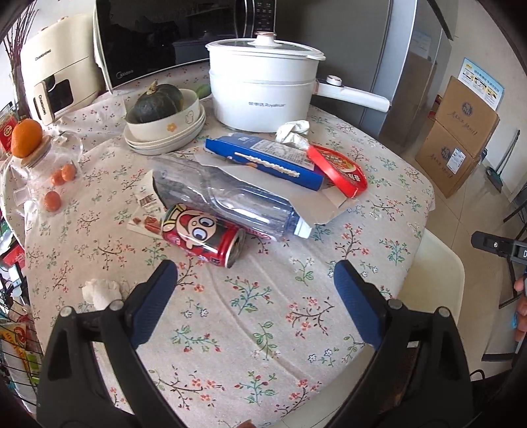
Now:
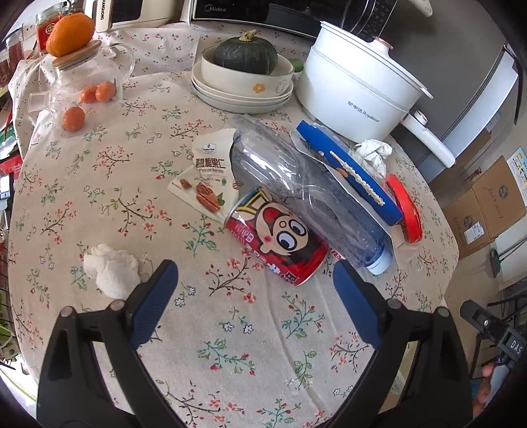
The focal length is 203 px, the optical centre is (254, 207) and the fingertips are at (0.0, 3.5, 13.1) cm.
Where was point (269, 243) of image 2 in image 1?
[189, 240]
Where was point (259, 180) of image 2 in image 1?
[179, 198]
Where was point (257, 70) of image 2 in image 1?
[167, 113]
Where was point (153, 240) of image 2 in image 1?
[125, 267]
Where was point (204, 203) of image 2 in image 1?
[151, 229]
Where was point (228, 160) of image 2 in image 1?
[155, 193]
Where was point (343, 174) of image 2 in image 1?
[253, 166]
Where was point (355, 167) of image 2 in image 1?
[260, 156]
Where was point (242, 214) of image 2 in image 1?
[167, 226]
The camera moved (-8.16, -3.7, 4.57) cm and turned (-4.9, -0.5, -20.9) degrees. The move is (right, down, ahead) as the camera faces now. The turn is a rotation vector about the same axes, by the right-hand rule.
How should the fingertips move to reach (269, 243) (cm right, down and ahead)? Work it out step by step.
Same point in image 1: (189, 240)
Lens distortion: small
With the camera's turn undone = (189, 240) rotated by (4.9, 0.5, 20.9) degrees = (187, 198)
Parallax in x = 187 - 269 = -82 px
Pixels from centre = 187 - 254 = -67 px
Depth = (focal length * move right - pixels from centre * move ahead) / parallax = (203 * (-8.16) - (-67) * 4.57) / (-82) = (-1656.48 - (-306.19)) / (-82) = -1350.29 / (-82) = 16.5 cm
Right of the camera = (x - centre x) * depth / focal length = (269 - 254) * 16.5 / 203 = 1.2 cm
Down from the camera = (y - centre y) * depth / focal length = (243 - 207) * 16.5 / 203 = 2.9 cm
Offset = (right, down, depth) - fingertips = (1.2, 2.9, 16.5) - (0.0, 3.5, 13.1) = (1.2, -0.6, 3.4) cm
Between the fingers? no
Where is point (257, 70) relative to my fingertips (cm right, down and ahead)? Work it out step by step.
Same point in image 1: (167, 113)
Lens distortion: too large to triangulate
Depth by eye ≈ 24.3 cm
Right of the camera ≈ 0.4 cm
Down from the camera ≈ -19.6 cm
Offset = (right, down, depth) - fingertips = (0.4, -19.6, 24.3) - (0.0, 3.5, 13.1) = (0.4, -23.1, 11.2) cm
Between the fingers? no
